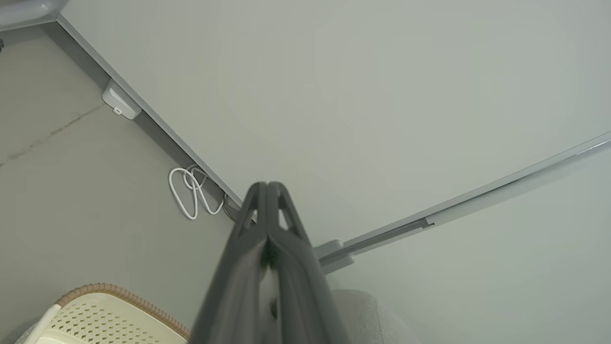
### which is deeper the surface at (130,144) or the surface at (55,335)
Depth comparison of the surface at (130,144) and the surface at (55,335): the farther is the surface at (130,144).

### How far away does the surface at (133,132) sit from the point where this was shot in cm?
The estimated depth of the surface at (133,132) from the camera is 72.9 cm.

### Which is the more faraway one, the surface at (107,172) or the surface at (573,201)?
Of the surface at (107,172) and the surface at (573,201), the one sitting further away is the surface at (573,201).

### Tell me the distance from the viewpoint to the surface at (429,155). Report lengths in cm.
The surface at (429,155) appears at a camera distance of 78.6 cm.

